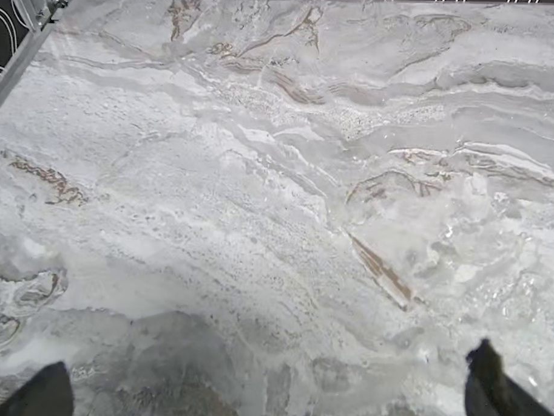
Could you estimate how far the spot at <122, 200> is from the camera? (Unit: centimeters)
about 28.6 cm
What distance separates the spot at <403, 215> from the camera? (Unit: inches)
about 10.8 in
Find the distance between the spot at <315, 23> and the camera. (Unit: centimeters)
about 40.5 cm
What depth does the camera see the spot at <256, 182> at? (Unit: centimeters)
about 29.2 cm
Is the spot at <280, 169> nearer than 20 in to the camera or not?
yes
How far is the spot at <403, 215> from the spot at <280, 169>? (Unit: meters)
about 0.091 m
